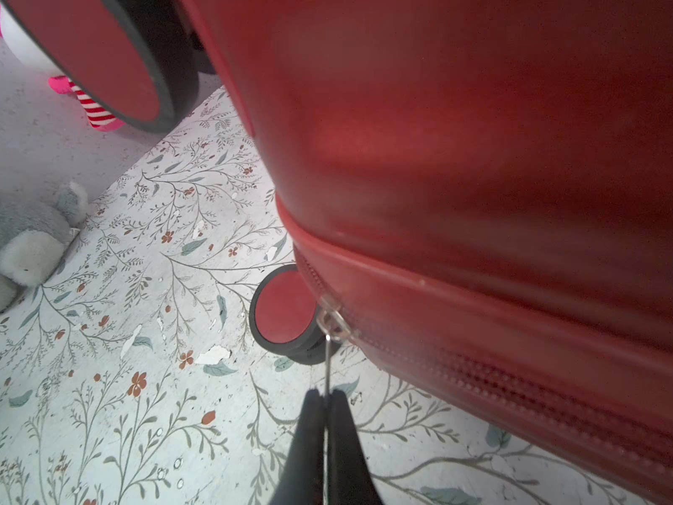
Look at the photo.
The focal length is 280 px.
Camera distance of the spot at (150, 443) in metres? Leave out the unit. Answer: 0.206
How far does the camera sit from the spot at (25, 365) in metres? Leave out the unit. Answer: 0.285
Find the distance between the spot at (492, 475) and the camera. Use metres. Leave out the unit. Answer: 0.151
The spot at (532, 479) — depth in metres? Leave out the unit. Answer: 0.147
